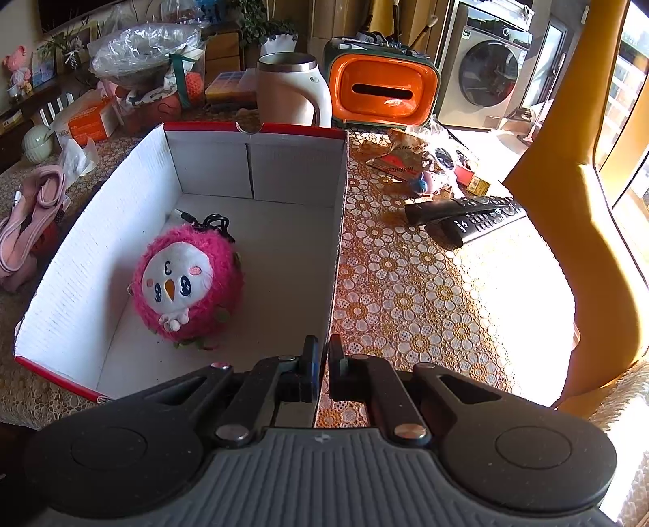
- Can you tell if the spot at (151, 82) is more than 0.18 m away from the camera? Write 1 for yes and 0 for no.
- 1
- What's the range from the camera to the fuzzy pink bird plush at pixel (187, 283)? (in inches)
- It's about 8.0 in away.
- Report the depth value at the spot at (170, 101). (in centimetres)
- Close to 43.6 cm.
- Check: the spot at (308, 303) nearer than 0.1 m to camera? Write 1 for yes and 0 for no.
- 0
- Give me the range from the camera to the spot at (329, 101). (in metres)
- Its depth is about 0.372 m.
